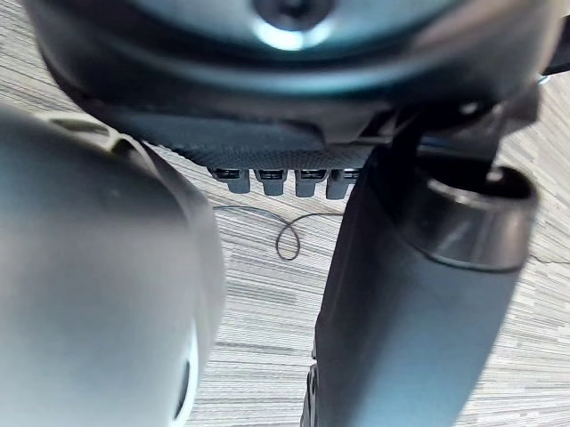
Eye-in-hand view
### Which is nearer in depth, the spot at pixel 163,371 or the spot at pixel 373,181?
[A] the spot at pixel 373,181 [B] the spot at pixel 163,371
[A] the spot at pixel 373,181

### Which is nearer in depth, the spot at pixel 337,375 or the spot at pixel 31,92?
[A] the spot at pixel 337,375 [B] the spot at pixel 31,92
[A] the spot at pixel 337,375

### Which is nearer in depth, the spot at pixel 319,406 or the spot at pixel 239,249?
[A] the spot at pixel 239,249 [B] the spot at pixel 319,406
[B] the spot at pixel 319,406

